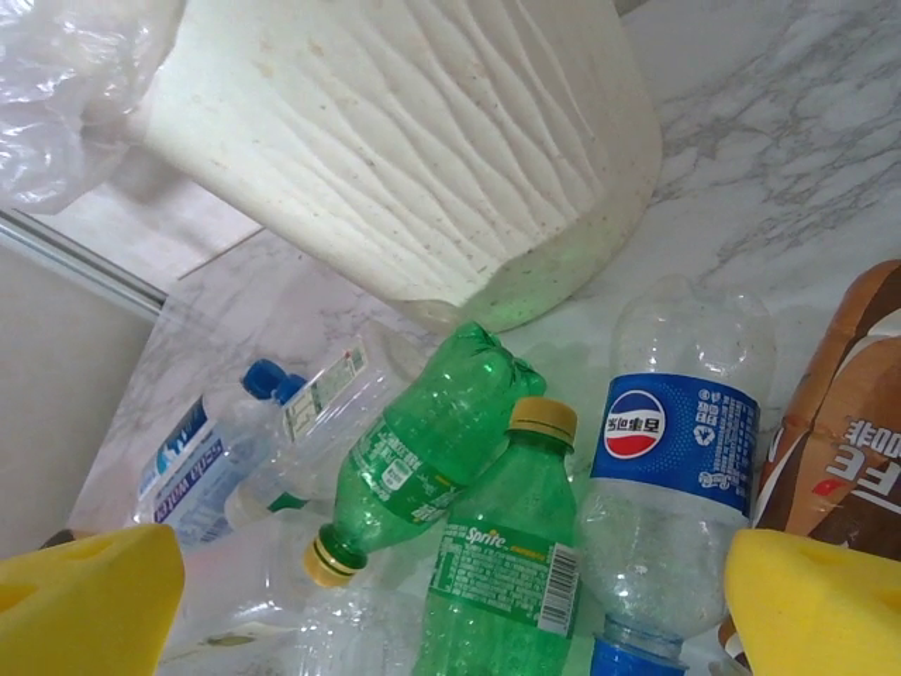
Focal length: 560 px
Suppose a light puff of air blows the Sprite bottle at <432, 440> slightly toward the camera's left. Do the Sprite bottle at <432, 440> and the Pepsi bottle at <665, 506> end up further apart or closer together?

Further apart.

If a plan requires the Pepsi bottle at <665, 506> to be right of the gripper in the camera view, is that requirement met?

Yes.

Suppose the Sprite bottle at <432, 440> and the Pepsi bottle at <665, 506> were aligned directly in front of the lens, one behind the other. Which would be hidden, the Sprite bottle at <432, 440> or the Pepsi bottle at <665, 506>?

The Sprite bottle.

